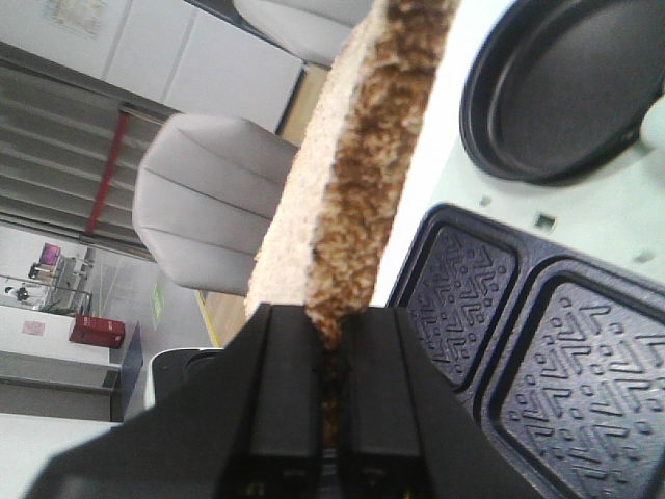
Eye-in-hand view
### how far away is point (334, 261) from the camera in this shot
about 104 mm

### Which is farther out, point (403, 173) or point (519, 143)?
point (519, 143)

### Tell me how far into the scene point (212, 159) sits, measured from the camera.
about 1403 mm

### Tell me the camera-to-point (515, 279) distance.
about 341 mm

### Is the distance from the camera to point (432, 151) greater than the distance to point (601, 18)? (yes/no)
yes

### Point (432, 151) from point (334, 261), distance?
about 473 mm

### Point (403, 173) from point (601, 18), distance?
about 319 mm

